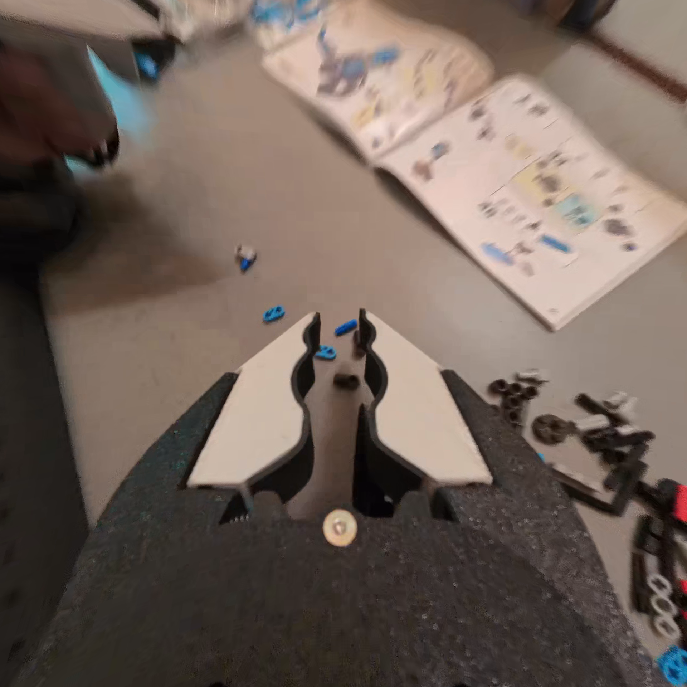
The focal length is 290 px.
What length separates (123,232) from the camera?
24.6 cm

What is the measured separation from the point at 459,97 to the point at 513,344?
0.211 meters

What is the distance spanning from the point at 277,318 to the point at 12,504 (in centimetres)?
18.4

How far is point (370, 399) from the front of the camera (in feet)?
0.590

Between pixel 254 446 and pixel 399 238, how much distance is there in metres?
0.187

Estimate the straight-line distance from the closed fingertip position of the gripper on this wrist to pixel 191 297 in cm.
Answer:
13.3

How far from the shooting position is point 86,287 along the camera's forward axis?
0.232 meters

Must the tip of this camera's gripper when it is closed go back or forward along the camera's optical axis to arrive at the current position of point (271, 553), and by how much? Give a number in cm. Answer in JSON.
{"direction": "back", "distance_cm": 10.4}

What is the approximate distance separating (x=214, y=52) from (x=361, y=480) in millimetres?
441

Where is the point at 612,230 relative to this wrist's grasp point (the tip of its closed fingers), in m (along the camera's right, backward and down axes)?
(0.180, -0.040, -0.060)

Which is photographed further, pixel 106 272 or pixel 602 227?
pixel 106 272

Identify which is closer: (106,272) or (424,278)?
(424,278)

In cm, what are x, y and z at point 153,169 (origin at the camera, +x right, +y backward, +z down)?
(-17.5, -26.5, -16.0)

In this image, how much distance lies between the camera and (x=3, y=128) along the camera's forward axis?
6.89 inches

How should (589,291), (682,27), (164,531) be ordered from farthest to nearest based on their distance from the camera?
(682,27) → (589,291) → (164,531)

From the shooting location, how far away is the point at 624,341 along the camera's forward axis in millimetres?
172

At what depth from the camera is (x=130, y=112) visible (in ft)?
0.964

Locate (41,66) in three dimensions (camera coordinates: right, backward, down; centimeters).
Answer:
(-14.4, -13.8, -13.3)

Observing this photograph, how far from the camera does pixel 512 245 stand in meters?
0.197

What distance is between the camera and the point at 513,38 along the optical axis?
26.0 cm

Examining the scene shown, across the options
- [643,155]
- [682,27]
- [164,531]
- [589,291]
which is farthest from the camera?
[682,27]

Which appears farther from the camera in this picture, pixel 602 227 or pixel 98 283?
pixel 98 283

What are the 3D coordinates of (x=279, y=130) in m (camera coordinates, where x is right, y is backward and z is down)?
(-0.058, -0.261, -0.193)

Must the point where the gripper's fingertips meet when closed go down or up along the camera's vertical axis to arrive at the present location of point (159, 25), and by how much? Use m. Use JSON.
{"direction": "up", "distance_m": 0.115}

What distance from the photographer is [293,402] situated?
0.272 feet

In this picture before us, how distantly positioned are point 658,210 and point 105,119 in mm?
344

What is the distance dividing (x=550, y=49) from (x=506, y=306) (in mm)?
251
